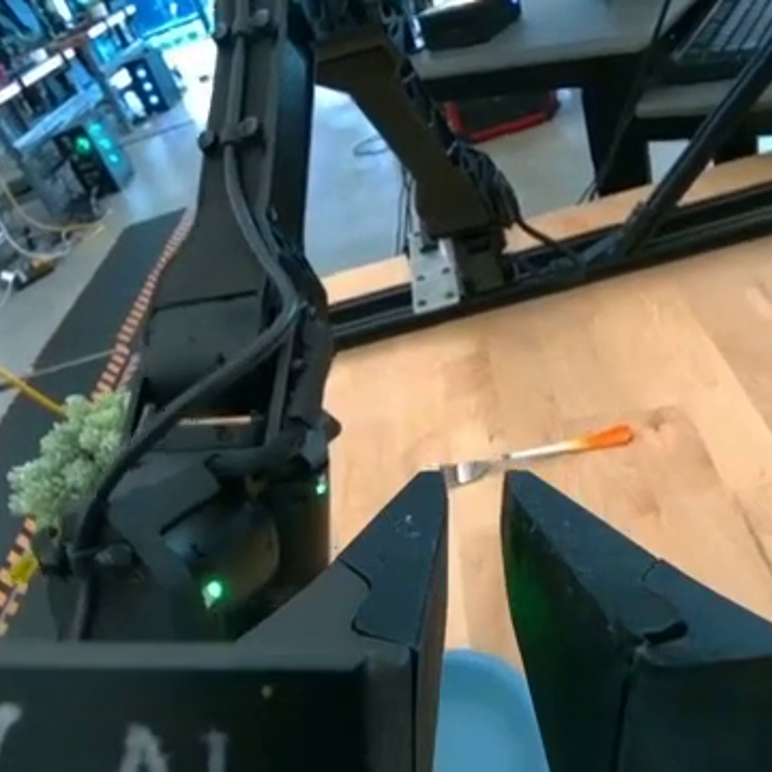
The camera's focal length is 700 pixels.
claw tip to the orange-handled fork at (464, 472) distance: 441 mm
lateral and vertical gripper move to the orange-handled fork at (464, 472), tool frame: right 30 mm, down 190 mm
